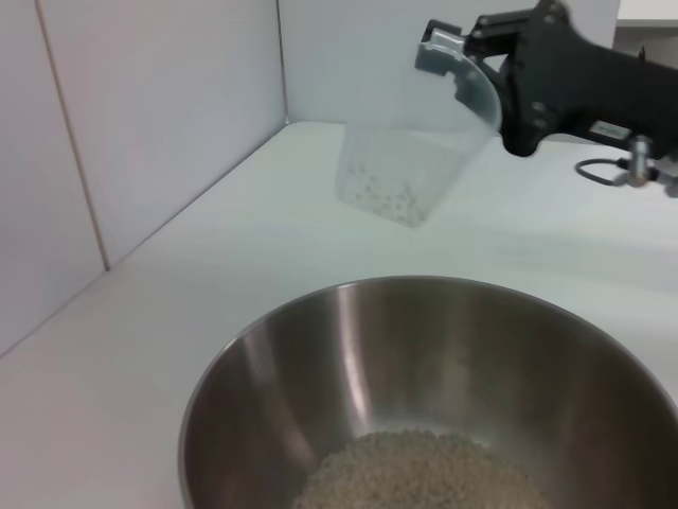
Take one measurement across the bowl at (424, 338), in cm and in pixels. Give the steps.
Physical size ≈ 22.7 cm
Opposite edges: (194, 392), (664, 392)
Size in pixels = 664 − 194 = 470 px
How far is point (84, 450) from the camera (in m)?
0.406
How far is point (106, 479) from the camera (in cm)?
38.5
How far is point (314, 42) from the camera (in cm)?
83.0
